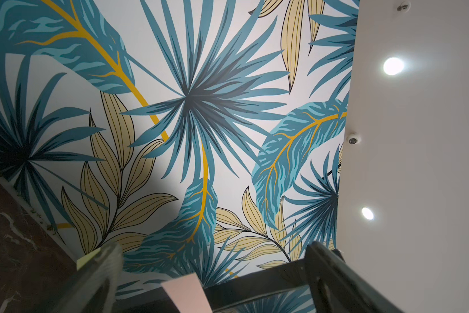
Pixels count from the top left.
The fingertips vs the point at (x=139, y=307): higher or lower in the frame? higher
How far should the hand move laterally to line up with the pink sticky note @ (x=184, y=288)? left 0.6 in
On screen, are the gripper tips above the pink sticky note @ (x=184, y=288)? yes
